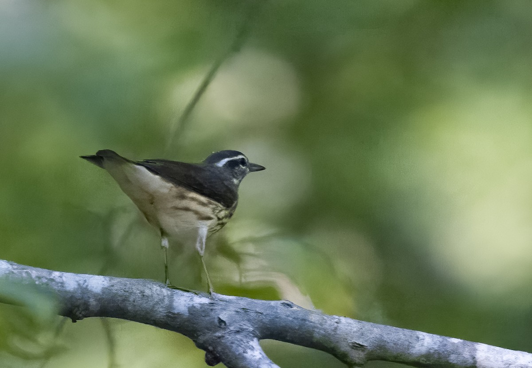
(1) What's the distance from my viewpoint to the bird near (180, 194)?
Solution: Approx. 51.9 centimeters
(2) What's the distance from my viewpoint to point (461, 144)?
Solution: Approx. 59.6 centimeters
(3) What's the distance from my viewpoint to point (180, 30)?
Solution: Approx. 56.6 centimeters
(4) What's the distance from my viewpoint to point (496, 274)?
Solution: Approx. 58.5 centimeters
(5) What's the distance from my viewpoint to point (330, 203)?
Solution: Approx. 57.3 centimeters
